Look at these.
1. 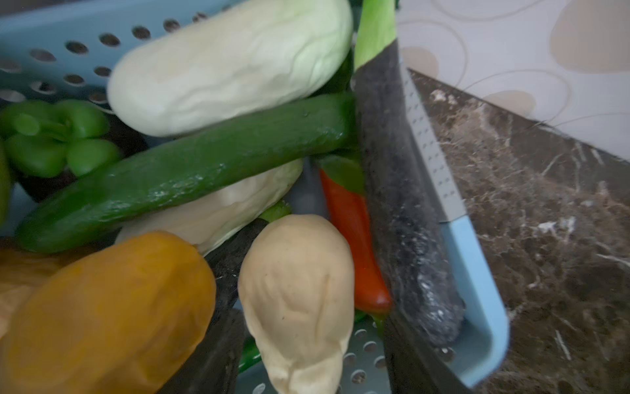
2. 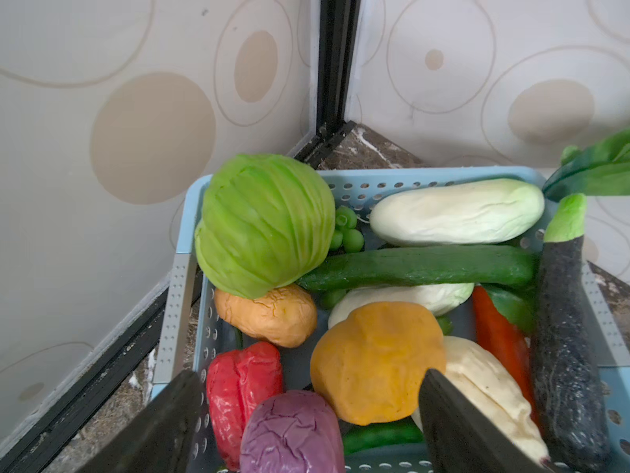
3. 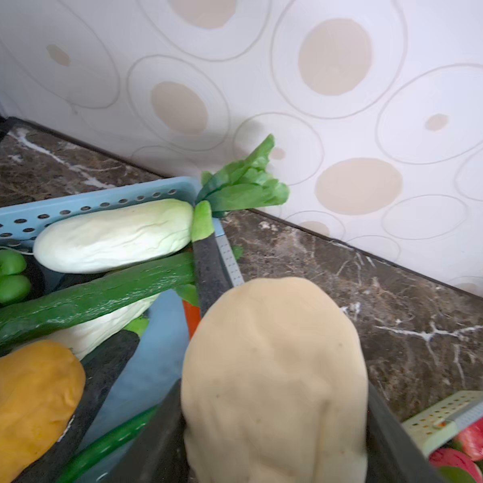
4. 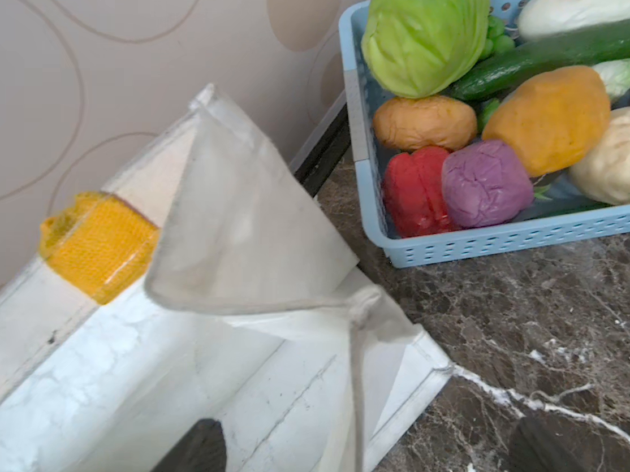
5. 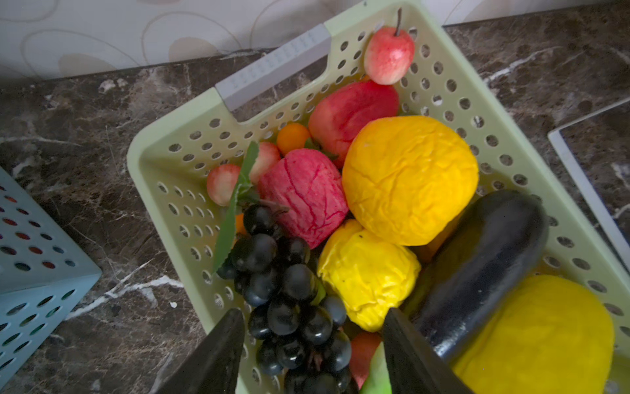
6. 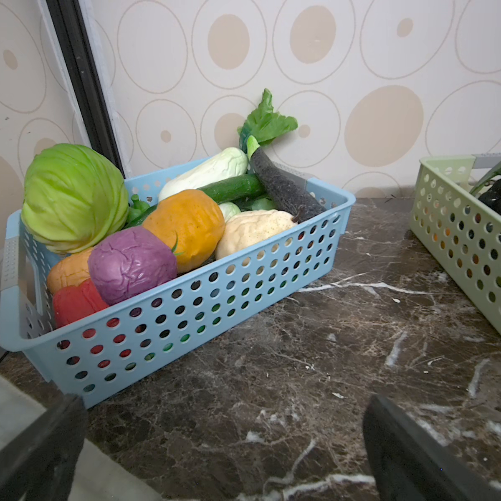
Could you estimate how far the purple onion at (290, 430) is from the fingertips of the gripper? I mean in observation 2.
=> 2.1 in.
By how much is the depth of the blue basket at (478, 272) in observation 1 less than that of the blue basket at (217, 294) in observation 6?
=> 4.5 in.
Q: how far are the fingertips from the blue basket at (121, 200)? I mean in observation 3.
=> 8.6 in.
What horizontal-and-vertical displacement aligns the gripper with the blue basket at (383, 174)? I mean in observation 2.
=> Right: 2.6 in; up: 1.3 in.
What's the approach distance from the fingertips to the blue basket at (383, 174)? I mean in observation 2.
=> 6.2 in.
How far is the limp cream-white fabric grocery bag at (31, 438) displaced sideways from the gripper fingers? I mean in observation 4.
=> Left: 6.3 in.
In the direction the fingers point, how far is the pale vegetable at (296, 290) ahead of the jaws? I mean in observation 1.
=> 0.6 in.
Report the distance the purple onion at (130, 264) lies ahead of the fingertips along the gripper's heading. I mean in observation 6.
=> 3.7 in.
